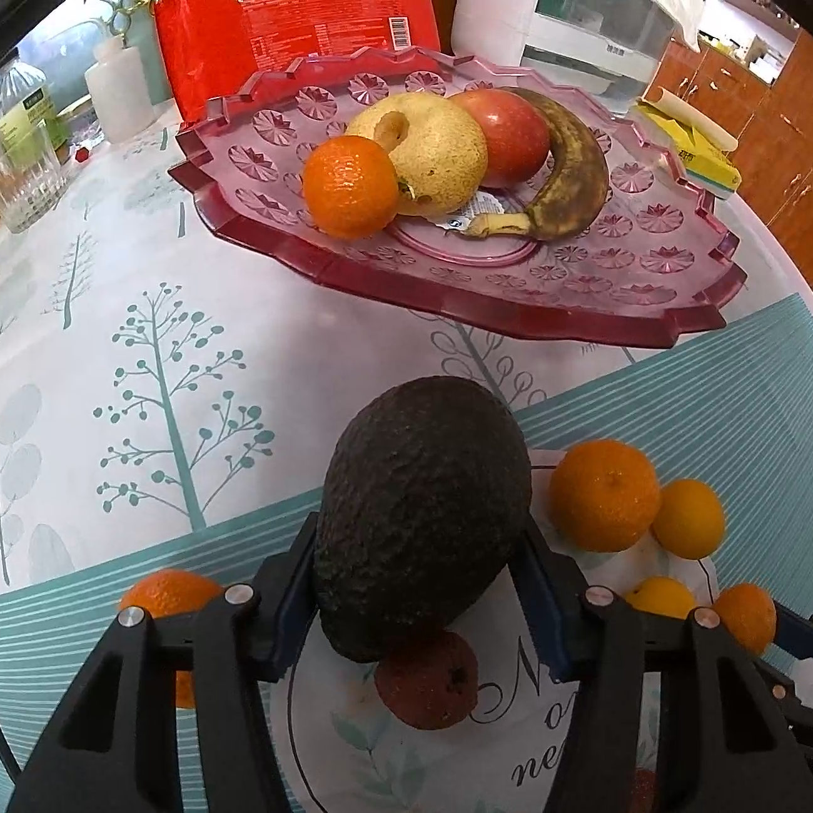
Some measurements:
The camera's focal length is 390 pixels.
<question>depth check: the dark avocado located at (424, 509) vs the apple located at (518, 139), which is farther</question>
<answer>In terms of distance to the camera, between the dark avocado located at (424, 509) and the apple located at (518, 139) the larger belongs to the apple.</answer>
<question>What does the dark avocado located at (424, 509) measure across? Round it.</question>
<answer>To fit around the dark avocado located at (424, 509), the fingers should spread 5 centimetres.</answer>
